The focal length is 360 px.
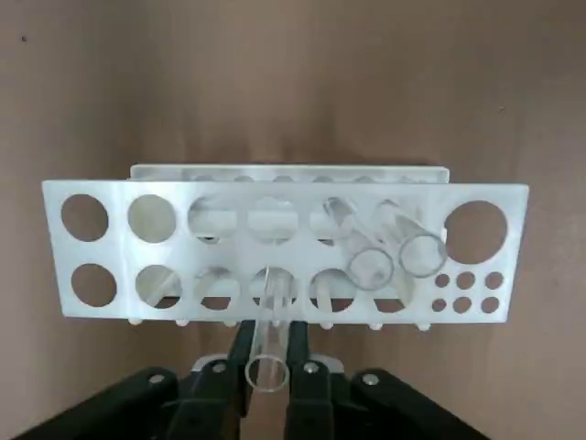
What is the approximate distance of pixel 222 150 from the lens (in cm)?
25.1

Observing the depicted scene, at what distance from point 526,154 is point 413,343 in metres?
0.164

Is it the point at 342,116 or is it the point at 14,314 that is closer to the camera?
the point at 342,116

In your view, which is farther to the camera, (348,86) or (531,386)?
(531,386)

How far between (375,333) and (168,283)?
174 mm

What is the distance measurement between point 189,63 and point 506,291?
0.766 ft

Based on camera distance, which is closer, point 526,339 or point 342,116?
point 342,116

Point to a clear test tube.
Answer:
(272,307)

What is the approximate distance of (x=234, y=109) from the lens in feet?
0.802

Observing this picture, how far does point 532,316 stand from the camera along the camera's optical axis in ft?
0.910

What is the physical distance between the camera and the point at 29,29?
0.771ft

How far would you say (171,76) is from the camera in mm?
240

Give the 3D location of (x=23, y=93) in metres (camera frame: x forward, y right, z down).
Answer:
(0.245, -0.189, -0.092)

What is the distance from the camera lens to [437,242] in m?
0.117

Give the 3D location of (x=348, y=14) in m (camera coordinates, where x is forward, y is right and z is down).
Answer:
(0.228, 0.035, -0.136)

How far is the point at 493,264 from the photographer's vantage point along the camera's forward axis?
167 mm

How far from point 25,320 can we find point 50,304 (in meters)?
0.028

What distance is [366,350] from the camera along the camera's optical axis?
0.944ft
